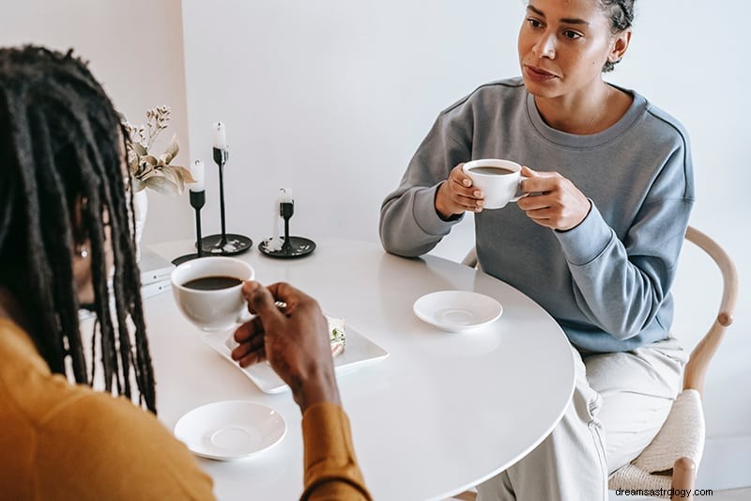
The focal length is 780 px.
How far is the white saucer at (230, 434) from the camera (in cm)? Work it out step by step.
Edges: (174, 434), (286, 423)
True span ≈ 15.3 cm
Span in the image = √((286 − 174)² + (434 − 423)²) = 113 px
Distance = focal length × true span / span in the image = 780 × 15.3 / 113 = 105.6 cm
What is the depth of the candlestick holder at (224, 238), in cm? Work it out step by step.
Edges: (226, 151), (214, 255)
True span ≈ 23.1 cm
Span in the image = √((226 − 214)² + (255 − 151)²) = 105 px
Distance = focal length × true span / span in the image = 780 × 23.1 / 105 = 171.6 cm
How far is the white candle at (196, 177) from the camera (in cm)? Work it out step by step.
Edges: (196, 160), (197, 192)
True span ≈ 6.6 cm
Span in the image = √((197 − 196)² + (192 − 160)²) = 32 px
Distance = focal length × true span / span in the image = 780 × 6.6 / 32 = 160.9 cm
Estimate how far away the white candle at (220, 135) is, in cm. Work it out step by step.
Edges: (218, 122), (221, 149)
True span ≈ 6.0 cm
Span in the image = √((221 − 218)² + (149 − 122)²) = 27 px
Distance = focal length × true span / span in the image = 780 × 6.0 / 27 = 173.3 cm
